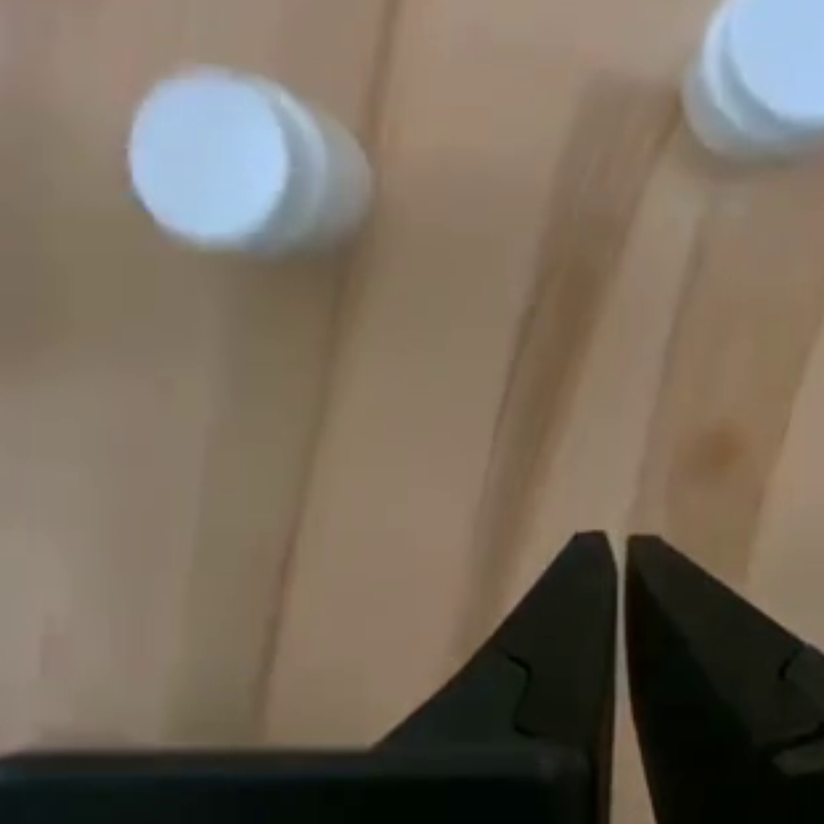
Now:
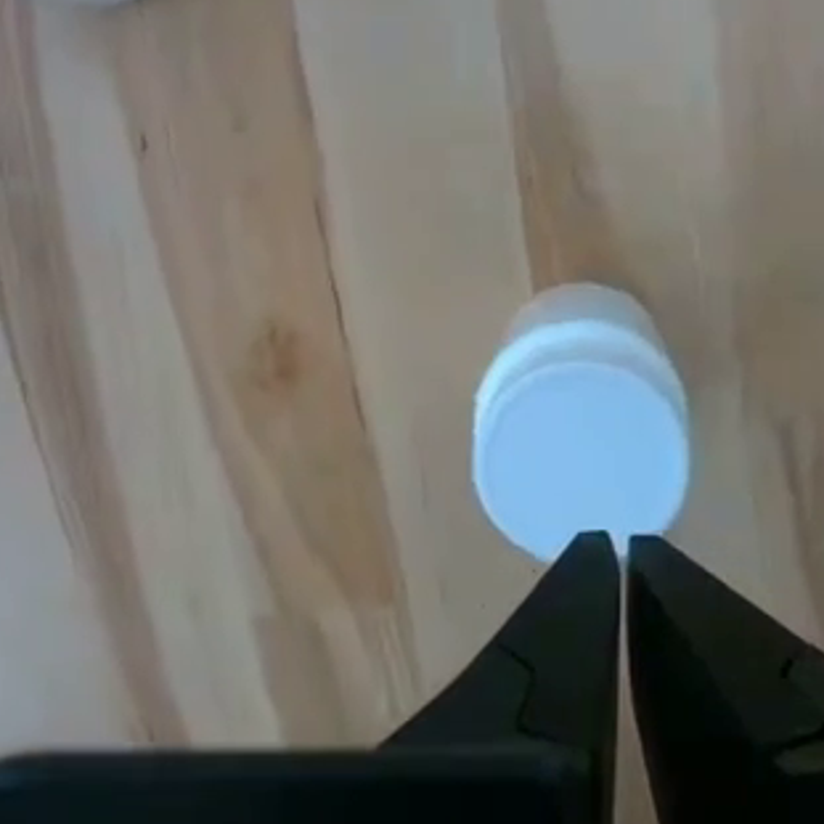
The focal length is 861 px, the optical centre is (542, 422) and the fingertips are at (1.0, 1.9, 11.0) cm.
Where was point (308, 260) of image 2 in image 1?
[777, 391]
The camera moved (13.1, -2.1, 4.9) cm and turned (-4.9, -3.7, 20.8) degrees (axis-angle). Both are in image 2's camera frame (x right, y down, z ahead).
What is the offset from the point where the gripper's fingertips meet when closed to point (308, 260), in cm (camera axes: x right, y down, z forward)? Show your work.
Match in image 1: (777, 391)
Lens distortion: small
Without the rotation = (777, 391) rotated by (4.9, 3.7, -20.8) degrees = (799, 223)
Disparity in x = 799 - 308 = 491 px
Pixels from centre = 799 - 542 = 257 px
Depth = (focal length * move right - pixels from centre * move ahead) / disparity = (861 * 13.1 - 257 * 4.9) / 491 = (11279.1 - 1259.3) / 491 = 10019.8 / 491 = 20.4 cm
Right of the camera = (x - centre x) * depth / focal length = (308 - 542) * 20.4 / 861 = -5.5 cm
Down from the camera = (y - centre y) * depth / focal length = (260 - 422) * 20.4 / 861 = -3.8 cm
From the fingertips = (right, down, depth) - fingertips = (-5.5, -3.8, 20.4) - (1.0, 1.9, 11.0) = (-6.5, -5.7, 9.4) cm
Would closing now pinch that exact spot? no
